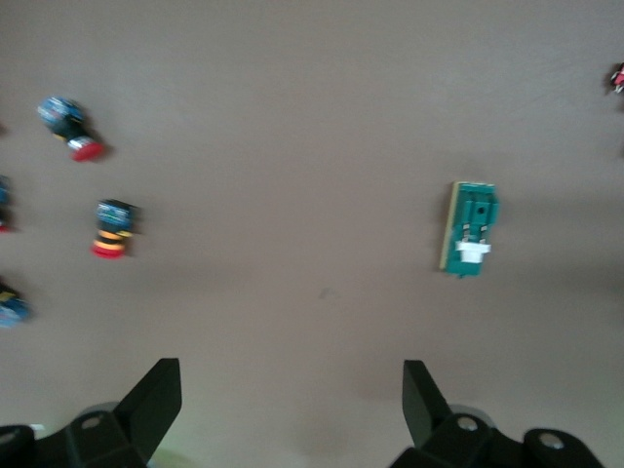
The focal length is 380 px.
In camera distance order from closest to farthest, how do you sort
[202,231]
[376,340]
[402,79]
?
[402,79]
[202,231]
[376,340]

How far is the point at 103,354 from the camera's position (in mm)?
576

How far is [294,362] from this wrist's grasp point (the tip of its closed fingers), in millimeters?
426

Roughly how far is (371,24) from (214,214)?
31.3cm

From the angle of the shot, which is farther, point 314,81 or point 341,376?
point 341,376

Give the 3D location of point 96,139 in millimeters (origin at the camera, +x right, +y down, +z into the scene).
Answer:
(-290, -130, 497)

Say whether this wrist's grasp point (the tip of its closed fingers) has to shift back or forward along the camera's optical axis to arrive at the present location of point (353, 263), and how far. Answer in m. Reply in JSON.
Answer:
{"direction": "forward", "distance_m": 0.366}

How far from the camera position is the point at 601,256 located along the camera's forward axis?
20.49 inches

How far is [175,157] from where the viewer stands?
1.640 feet

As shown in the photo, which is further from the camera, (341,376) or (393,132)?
(341,376)

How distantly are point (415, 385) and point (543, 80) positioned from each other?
0.49 metres

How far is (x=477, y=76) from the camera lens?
0.47 meters

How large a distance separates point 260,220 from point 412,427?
16.17 inches

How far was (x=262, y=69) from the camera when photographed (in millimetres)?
471

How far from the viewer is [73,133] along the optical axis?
0.47m

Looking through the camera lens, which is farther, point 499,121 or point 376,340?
point 376,340

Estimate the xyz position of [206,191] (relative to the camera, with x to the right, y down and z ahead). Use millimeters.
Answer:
(-147, -63, 510)

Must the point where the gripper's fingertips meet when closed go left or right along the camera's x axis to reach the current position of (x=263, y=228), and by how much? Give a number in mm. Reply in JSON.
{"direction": "left", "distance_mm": 60}

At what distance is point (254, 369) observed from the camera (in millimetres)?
575

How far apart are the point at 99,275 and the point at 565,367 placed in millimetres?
703

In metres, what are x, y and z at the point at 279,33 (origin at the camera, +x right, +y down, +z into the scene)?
(-0.044, -0.251, 0.461)

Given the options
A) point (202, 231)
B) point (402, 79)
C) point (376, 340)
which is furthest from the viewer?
point (376, 340)

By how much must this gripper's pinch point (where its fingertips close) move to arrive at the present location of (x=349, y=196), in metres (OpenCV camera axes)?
(0.057, -0.118, 0.344)

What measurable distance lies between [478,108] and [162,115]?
405mm

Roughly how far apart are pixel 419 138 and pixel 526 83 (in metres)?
0.15

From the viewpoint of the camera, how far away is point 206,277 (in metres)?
0.54

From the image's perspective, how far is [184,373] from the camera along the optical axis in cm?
58.1
